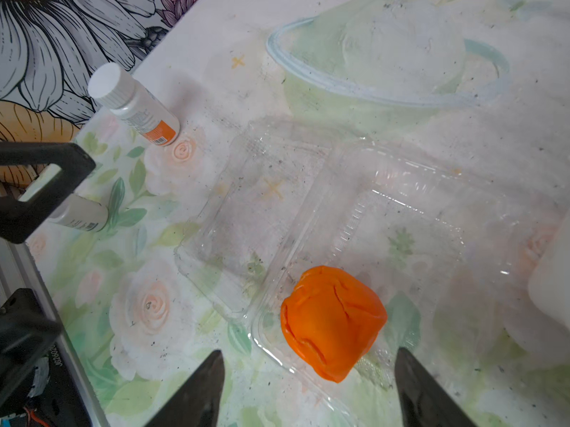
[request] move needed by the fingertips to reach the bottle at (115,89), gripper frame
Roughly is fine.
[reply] left 0.19m, then up 0.09m, then forward 0.20m
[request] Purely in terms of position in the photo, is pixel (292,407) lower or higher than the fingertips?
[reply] lower
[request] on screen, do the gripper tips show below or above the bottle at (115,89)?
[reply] below
